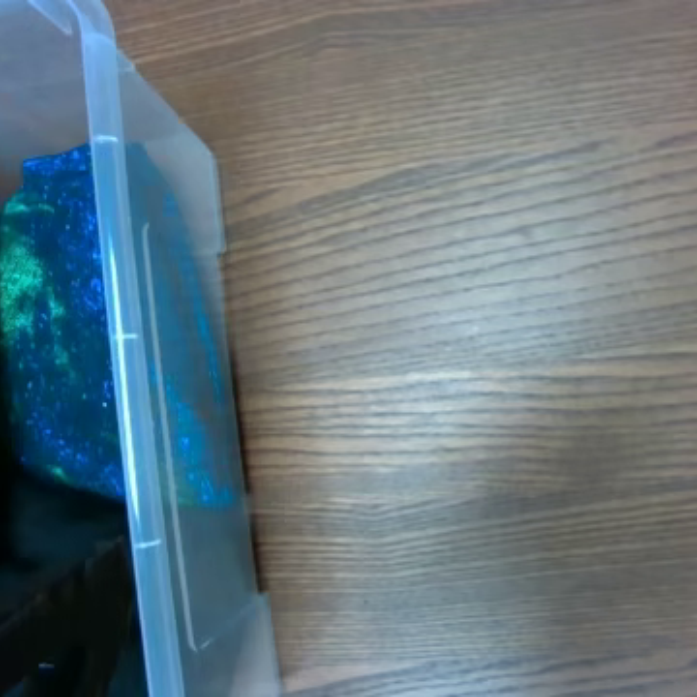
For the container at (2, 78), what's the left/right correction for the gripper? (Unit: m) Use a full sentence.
Seen from the wrist camera, the container at (2, 78) is offset from the fingertips by 0.203 metres left.
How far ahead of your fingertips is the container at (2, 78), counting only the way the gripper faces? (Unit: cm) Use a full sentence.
The approach-axis offset between the TCP and the container at (2, 78) is 25.3 centimetres.
